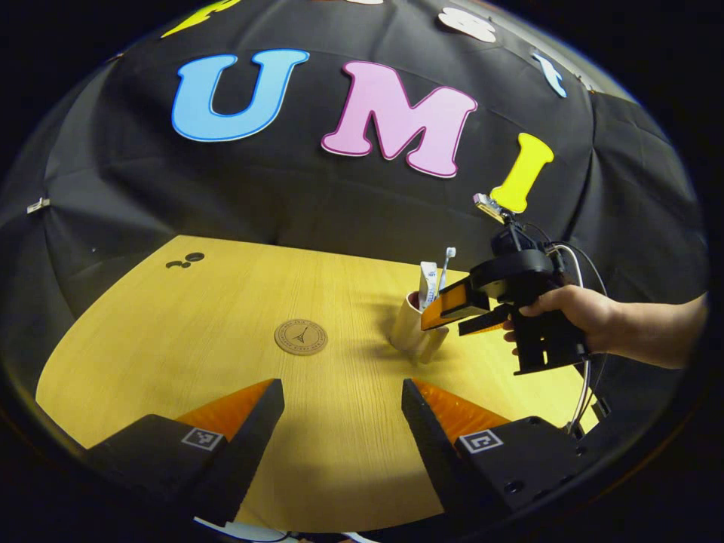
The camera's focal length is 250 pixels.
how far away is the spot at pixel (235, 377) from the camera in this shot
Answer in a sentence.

The spot at pixel (235, 377) lies at roughly 0.266 meters from the camera.

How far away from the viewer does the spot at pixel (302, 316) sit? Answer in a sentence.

Looking through the camera, the spot at pixel (302, 316) is about 0.421 meters away.

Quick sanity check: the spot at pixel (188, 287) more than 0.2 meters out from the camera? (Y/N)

Y.

